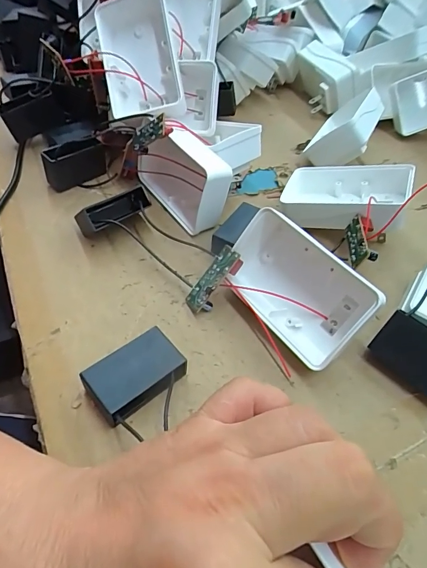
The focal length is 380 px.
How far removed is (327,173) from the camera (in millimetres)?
309

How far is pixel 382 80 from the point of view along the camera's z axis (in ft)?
1.41

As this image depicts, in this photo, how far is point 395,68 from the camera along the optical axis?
0.41m

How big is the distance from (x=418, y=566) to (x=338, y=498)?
109mm

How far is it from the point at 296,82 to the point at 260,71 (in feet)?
0.35

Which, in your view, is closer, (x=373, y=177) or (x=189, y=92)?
(x=373, y=177)

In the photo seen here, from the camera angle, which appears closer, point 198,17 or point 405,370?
point 405,370

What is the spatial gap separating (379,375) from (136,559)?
6.82 inches

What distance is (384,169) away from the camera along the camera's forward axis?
287 millimetres

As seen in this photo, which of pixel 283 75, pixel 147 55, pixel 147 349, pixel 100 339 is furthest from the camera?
pixel 283 75

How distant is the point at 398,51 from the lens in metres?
0.40

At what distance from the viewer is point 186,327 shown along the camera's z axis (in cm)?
23.4

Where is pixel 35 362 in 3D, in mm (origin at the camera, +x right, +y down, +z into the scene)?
(-100, 44, 212)

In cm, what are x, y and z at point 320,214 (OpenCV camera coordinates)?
(7.9, -5.1, 27.8)

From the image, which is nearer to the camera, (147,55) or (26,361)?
(26,361)

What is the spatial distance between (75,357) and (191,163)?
0.510 ft

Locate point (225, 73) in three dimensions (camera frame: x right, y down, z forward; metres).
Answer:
(0.013, -0.216, 0.385)

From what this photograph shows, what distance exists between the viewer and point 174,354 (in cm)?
20.2

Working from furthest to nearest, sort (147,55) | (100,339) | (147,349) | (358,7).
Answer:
(358,7) > (147,55) > (100,339) > (147,349)

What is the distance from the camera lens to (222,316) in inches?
9.51

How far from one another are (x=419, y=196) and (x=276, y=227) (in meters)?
0.18

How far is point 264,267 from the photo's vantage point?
0.823ft

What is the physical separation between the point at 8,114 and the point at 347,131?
0.947 feet
